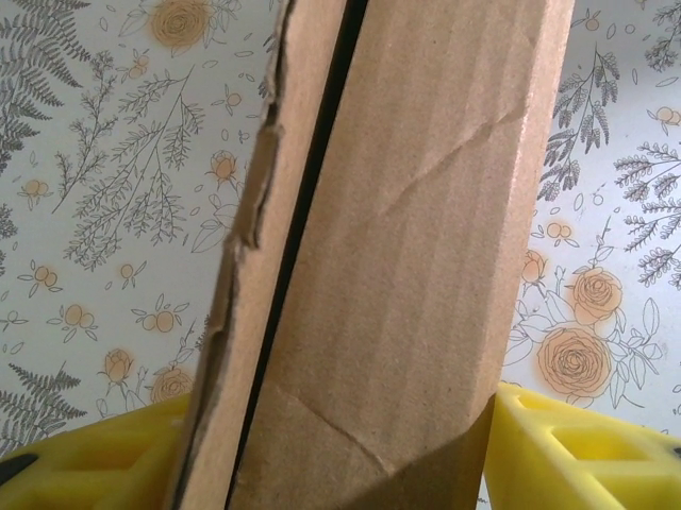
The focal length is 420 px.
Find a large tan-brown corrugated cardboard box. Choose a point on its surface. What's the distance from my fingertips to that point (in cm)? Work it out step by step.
Where the fingertips would meet: at (352, 407), depth ≈ 9.4 cm
Large tan-brown corrugated cardboard box: at (372, 420), depth ≈ 7.5 cm
Ahead = object depth - fingertip depth = 7.5 - 9.4 = -1.9 cm
Right of the fingertips ≈ 0.3 cm
Down from the fingertips ≈ -0.4 cm
Total distance = sqrt(ahead^2 + right^2 + down^2) = sqrt((-1.9)^2 + 0.3^2 + (-0.4)^2) = 2.0 cm
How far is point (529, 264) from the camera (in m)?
0.240
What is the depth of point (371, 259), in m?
0.080
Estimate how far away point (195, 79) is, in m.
0.284
